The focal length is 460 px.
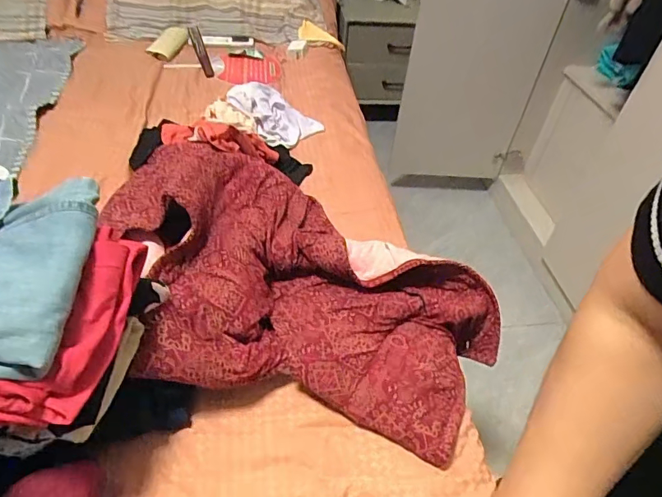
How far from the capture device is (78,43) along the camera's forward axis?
154.5 cm

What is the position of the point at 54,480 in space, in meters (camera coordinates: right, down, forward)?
(-0.263, 0.221, 0.442)

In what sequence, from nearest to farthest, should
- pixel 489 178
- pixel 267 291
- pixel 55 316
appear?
1. pixel 55 316
2. pixel 267 291
3. pixel 489 178

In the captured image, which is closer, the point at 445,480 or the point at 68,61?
the point at 445,480

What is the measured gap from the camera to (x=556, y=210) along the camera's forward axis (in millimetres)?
1463

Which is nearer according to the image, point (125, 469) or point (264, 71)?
point (125, 469)

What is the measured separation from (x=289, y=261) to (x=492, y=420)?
0.72 meters

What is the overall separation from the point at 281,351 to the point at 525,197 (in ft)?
4.10

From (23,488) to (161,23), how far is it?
60.47 inches

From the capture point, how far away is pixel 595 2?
4.393 feet

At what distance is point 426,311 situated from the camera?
69.8 cm

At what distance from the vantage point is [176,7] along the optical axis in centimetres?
157.7

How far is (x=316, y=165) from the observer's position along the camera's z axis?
3.342ft

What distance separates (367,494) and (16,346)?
15.65 inches

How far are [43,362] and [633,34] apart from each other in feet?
4.34

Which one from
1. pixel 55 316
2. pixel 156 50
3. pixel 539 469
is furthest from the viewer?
pixel 156 50

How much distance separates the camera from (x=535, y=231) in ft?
5.04

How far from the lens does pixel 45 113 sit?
111.9 centimetres

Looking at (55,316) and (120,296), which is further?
(120,296)

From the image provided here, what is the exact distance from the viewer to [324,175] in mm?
991

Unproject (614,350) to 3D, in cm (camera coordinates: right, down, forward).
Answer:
(19.3, 6.9, 31.6)

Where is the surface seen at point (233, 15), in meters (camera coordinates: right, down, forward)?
(-0.326, -0.782, 1.559)

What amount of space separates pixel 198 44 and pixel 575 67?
3.937ft
